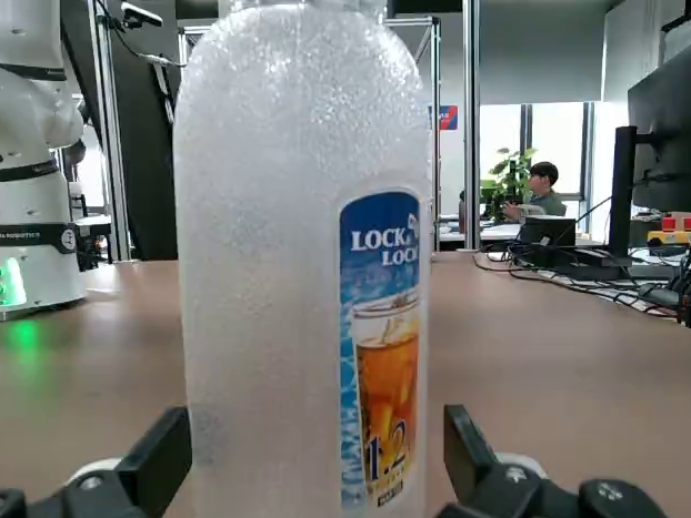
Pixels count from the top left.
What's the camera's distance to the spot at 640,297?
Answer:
Its depth is about 68.8cm.
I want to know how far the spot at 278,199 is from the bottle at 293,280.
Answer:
Straight line: 2.2cm.
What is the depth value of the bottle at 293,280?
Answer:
The camera is 11.9cm from the bottle at 293,280.
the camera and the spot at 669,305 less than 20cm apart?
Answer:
No.
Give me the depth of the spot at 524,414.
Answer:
It's 34.4cm away.
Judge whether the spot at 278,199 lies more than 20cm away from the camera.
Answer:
No.
